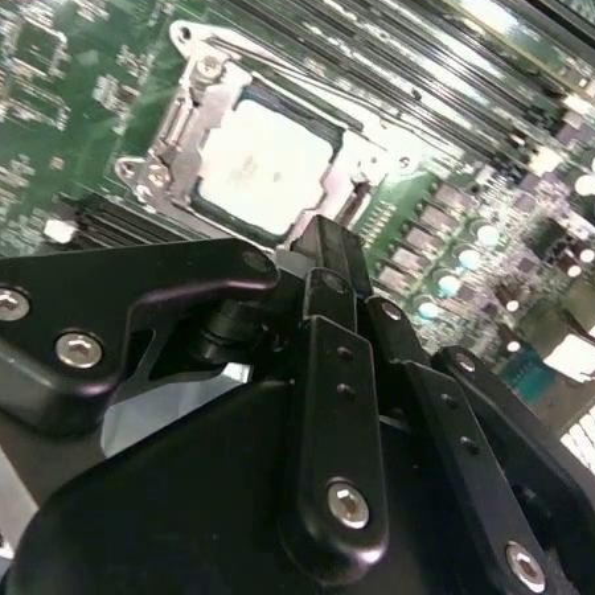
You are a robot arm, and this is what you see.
1. Set the gripper width for the pale square: how wide is it in inches? No need to be exact.
2
